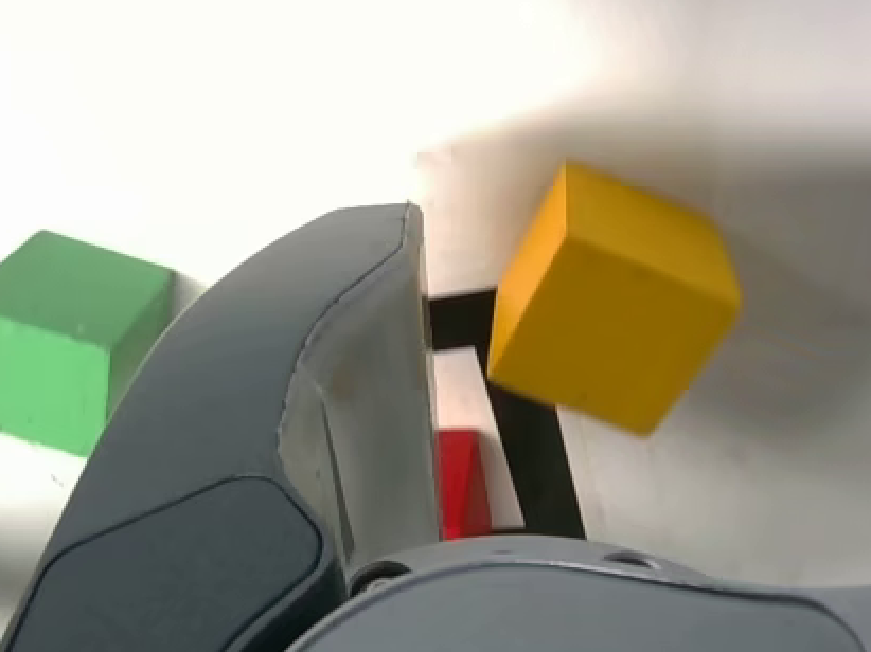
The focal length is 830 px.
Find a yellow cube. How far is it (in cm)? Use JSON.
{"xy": [613, 295], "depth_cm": 17.0}
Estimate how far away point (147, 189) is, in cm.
21.9
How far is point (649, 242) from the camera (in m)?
0.17
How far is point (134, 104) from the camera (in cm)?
20.7
